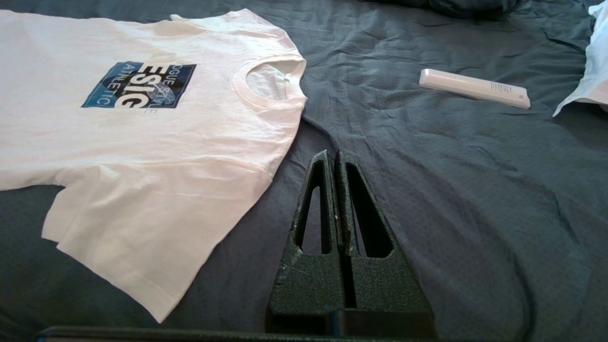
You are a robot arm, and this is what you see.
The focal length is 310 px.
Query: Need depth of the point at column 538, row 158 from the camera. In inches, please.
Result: The depth is 17.4 inches.
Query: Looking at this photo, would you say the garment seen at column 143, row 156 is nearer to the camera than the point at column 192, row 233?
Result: No
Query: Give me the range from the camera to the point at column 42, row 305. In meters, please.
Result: 0.317 meters or so.
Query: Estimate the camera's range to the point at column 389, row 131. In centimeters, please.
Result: It's 46.5 centimeters away.
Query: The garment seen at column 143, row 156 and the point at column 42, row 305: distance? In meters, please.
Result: Just about 0.189 meters.
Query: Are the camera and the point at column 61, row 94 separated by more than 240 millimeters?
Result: Yes
